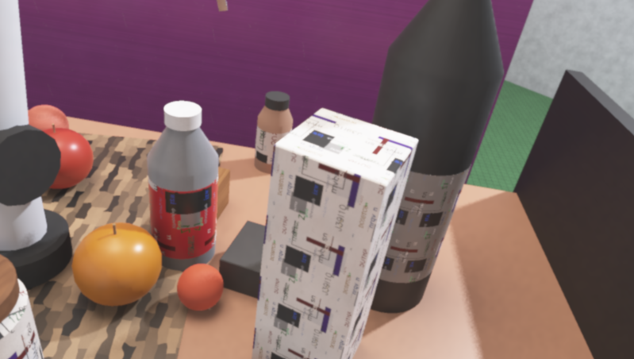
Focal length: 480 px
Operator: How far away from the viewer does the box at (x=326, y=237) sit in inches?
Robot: approx. 11.6 inches
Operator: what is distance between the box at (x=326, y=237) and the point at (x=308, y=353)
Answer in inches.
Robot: approx. 4.3 inches
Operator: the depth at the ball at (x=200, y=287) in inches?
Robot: approx. 15.8 inches
